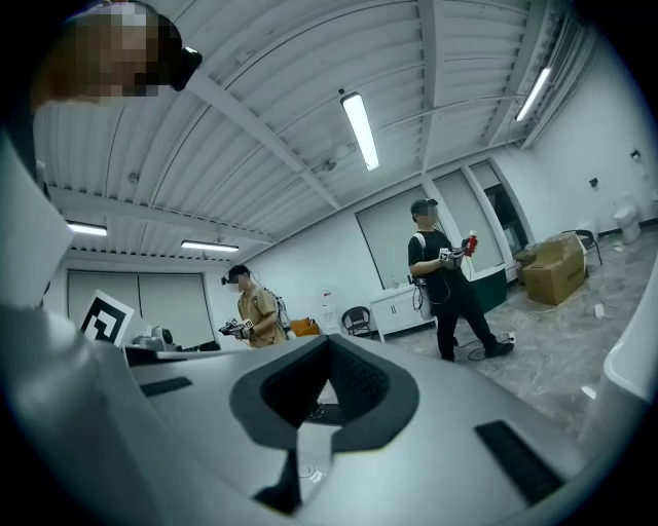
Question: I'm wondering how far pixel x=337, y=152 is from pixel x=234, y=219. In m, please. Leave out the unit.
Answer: 2.230

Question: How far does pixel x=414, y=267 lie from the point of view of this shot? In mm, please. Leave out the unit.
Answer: 1189

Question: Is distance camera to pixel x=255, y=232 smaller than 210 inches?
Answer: Yes

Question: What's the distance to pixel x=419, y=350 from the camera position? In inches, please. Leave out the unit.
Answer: 68.1

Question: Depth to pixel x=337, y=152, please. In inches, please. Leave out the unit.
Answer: 64.7

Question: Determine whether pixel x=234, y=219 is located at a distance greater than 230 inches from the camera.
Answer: No

